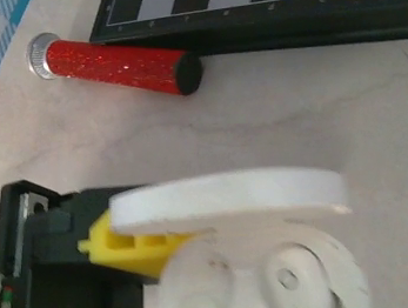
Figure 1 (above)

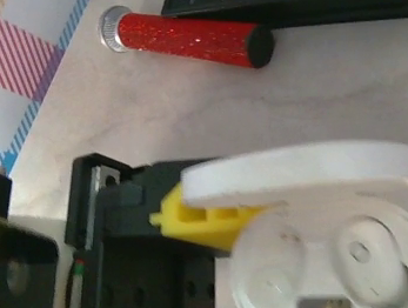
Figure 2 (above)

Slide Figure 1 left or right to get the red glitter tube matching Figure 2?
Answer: right
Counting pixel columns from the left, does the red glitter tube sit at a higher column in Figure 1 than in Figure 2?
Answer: no
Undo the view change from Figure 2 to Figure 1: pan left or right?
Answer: left
